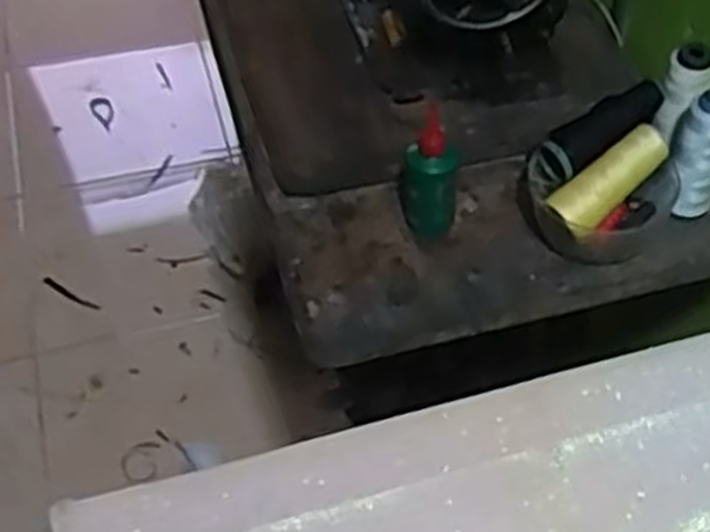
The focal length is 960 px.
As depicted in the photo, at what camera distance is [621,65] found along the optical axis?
0.998 metres

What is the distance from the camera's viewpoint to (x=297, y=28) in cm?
100.8

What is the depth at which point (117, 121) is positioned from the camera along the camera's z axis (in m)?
2.134

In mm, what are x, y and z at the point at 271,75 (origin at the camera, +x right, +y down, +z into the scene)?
(-74, -178, 954)

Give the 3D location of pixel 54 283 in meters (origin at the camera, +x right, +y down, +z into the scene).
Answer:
(-0.520, 0.038, 1.795)

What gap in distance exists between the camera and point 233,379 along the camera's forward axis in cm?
165.6

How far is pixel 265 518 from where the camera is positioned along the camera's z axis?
638 millimetres

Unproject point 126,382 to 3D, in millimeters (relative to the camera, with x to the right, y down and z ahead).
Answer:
(-371, 198, 1653)

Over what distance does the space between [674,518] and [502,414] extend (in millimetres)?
139

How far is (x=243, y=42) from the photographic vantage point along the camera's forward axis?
98.8 centimetres

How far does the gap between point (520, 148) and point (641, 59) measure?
214 mm

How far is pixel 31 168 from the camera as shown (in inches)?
79.50

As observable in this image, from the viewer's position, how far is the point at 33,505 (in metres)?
1.512

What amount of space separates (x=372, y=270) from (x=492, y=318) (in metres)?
0.109

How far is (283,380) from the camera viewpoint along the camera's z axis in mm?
1638

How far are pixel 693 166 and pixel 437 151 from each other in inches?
8.45
